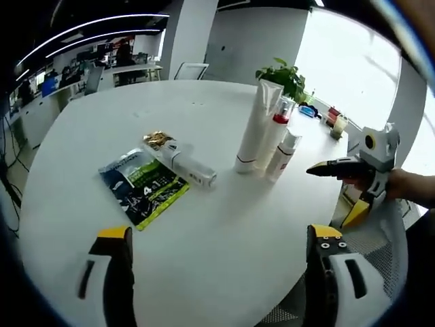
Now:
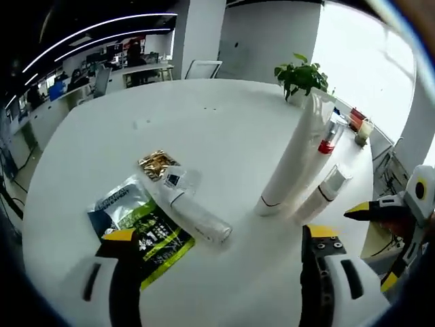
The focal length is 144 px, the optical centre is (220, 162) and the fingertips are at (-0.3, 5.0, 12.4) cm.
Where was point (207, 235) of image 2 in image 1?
[199, 177]
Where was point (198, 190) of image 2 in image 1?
[191, 155]
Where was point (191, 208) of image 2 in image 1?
[186, 160]
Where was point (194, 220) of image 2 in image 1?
[189, 168]
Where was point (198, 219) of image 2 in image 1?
[191, 167]
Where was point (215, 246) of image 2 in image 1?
[204, 189]
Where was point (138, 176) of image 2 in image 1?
[143, 146]
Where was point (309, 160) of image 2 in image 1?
[267, 125]
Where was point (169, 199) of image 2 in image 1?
[170, 156]
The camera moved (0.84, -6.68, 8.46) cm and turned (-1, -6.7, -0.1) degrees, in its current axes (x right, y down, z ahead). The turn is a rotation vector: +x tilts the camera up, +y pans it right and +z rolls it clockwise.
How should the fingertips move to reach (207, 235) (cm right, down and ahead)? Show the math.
Same point in image 1: (199, 177)
Lens distortion: too large to triangulate
Estimated depth ≈ 15.8 cm
Right of the camera ≈ -1.6 cm
Down from the camera ≈ 8.7 cm
From the fingertips = (right, down, depth) - fingertips = (-1.6, 8.7, 15.8) - (-0.3, 5.0, 12.4) = (-1.3, 3.7, 3.4) cm
Would the fingertips close on that exact spot? no
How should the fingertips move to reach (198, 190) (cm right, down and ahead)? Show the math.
Same point in image 1: (191, 155)
Lens distortion: small
Without the rotation = (191, 155) rotated by (1, 6.7, 0.1) degrees = (208, 153)
Parallax in y = 153 - 190 = -37 px
Pixels from centre = 153 - 162 = -9 px
Depth = (focal length · move down - pixels from centre · move ahead) / parallax = (144 · (-6.68) - (-9) · 8.46) / (-37) = (-961.92 - (-76.14)) / (-37) = -885.78 / (-37) = 23.9 cm
Right of the camera = (x - centre x) · depth / focal length = (198 - 220) · 23.9 / 144 = -3.7 cm
Down from the camera = (y - centre y) · depth / focal length = (190 - 162) · 23.9 / 144 = 4.6 cm
From the fingertips = (right, down, depth) - fingertips = (-3.7, 4.6, 23.9) - (-0.3, 5.0, 12.4) = (-3.4, -0.4, 11.5) cm
Would the fingertips close on that exact spot? no
